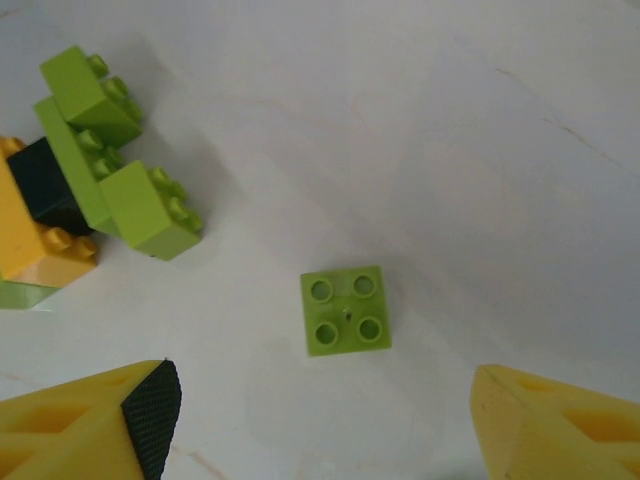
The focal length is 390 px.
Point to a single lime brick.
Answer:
(345, 310)

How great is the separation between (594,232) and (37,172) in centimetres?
22.9

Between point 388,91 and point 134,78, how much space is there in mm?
128

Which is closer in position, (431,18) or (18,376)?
(18,376)

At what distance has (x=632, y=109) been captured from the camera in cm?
17.2

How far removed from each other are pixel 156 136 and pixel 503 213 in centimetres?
16.4

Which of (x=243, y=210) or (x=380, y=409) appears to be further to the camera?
(x=243, y=210)

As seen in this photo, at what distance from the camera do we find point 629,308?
0.509 ft

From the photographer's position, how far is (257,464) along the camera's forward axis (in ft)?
0.508

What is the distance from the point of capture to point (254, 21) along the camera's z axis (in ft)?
0.652

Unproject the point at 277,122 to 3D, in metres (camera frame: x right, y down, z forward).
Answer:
(-0.019, -0.056, 0.186)

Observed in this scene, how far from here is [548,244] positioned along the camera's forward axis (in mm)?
163

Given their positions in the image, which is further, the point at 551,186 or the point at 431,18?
the point at 431,18

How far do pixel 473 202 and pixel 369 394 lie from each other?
0.092 m

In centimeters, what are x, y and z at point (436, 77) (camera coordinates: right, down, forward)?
(5.6, -7.6, 18.3)

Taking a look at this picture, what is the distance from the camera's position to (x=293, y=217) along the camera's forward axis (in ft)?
0.574

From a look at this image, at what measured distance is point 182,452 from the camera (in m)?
0.158

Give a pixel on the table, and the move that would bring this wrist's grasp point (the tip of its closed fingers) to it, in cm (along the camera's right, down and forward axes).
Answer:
(480, 150), offset (7.1, -7.3, 8.0)

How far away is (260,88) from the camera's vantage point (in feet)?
0.624
